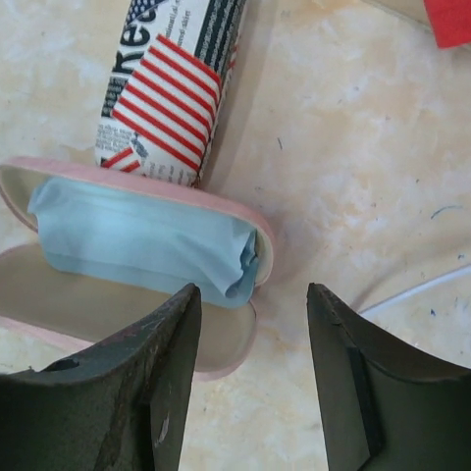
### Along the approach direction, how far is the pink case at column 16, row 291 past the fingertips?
That'd be 3.2 cm.

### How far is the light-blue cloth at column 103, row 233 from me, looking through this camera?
Looks like 22.0 cm.

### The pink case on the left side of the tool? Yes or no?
yes

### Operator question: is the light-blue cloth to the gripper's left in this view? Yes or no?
yes

